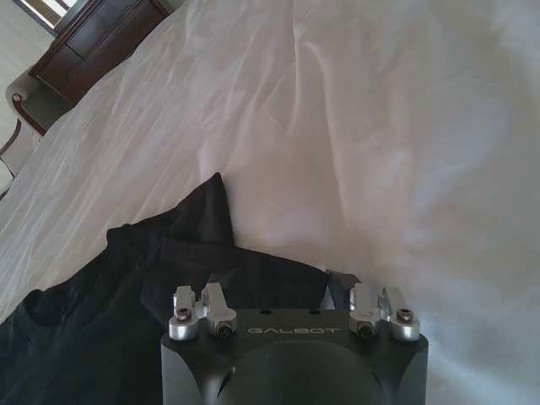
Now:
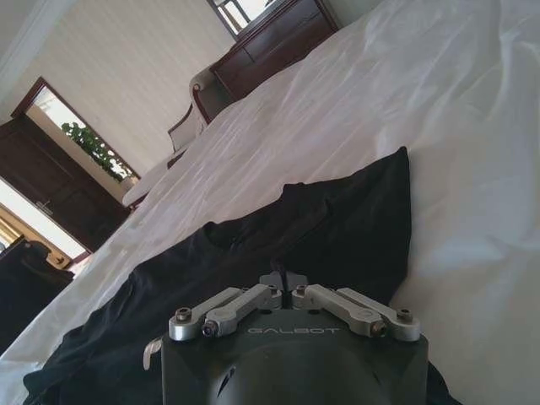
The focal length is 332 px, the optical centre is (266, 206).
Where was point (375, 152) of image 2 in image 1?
[198, 173]
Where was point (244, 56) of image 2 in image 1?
[69, 54]
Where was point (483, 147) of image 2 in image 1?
[288, 163]
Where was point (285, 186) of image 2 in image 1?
[109, 231]
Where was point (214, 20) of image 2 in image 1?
[17, 13]
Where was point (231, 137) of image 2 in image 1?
[61, 161]
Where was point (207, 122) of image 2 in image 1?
[46, 136]
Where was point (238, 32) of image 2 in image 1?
[54, 25]
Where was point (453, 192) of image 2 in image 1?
[268, 222]
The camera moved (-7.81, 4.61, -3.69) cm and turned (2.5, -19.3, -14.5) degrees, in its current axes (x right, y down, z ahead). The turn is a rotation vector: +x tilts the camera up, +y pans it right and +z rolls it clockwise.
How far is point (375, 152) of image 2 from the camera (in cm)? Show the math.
Match in image 1: (198, 173)
Lens distortion: small
Without the rotation = (198, 173) rotated by (-2.5, 19.3, 14.5) degrees = (318, 186)
Disparity in x = 318 - 375 = -57 px
Pixels from centre = 318 - 266 = 52 px
Depth = (focal length * move right - pixels from centre * move ahead) / disparity = (332 * (-7.81) - 52 * (-3.69)) / (-57) = (-2592.92 - (-191.88)) / (-57) = -2401.04 / (-57) = 42.1 cm
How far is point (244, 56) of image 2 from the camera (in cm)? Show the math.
Match in image 1: (69, 54)
Lens distortion: small
Without the rotation = (69, 54) rotated by (-2.5, 19.3, 14.5) degrees = (236, 60)
Disparity in x = 236 - 244 = -8 px, too small to triangulate
Estimated depth ≈ 295.1 cm
